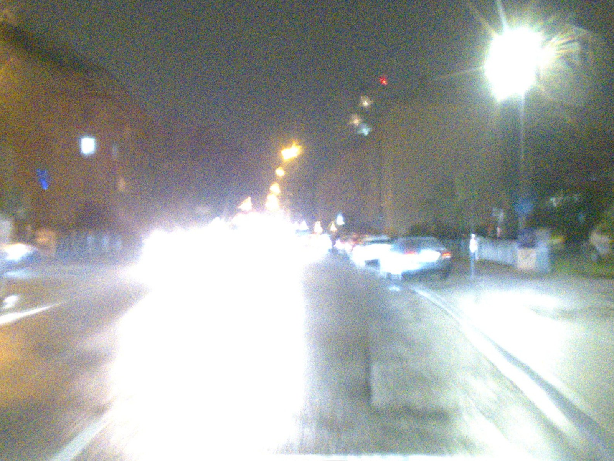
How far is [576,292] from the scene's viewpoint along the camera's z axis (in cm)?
1676

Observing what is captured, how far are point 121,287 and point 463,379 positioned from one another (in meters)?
12.7

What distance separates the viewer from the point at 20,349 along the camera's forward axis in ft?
28.8

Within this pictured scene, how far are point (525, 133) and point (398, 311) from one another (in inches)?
581

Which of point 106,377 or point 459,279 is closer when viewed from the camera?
point 106,377

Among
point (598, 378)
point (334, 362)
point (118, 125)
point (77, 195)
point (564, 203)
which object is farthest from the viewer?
point (118, 125)

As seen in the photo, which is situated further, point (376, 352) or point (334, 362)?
point (376, 352)

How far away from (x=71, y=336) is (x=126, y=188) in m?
61.3

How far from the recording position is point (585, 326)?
10195 mm

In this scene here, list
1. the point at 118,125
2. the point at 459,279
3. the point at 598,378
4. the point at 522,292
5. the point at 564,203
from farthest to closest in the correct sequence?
1. the point at 118,125
2. the point at 564,203
3. the point at 459,279
4. the point at 522,292
5. the point at 598,378

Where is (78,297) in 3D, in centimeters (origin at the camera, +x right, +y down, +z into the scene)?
(-560, 156, 1546)

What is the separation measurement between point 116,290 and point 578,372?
43.9 ft

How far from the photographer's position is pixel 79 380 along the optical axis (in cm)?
691

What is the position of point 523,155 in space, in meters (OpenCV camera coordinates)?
(8.77, -2.92, 24.79)

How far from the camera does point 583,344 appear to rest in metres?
8.47

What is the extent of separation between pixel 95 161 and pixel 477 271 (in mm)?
48358

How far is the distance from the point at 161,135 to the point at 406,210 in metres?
30.1

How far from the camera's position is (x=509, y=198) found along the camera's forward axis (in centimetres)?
2492

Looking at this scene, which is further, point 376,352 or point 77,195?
point 77,195

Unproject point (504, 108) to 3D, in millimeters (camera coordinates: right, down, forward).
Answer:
(22044, -12948, 68208)

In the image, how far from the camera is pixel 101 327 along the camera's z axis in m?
10.3

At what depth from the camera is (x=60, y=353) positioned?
27.1ft

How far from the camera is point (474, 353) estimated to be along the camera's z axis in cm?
789
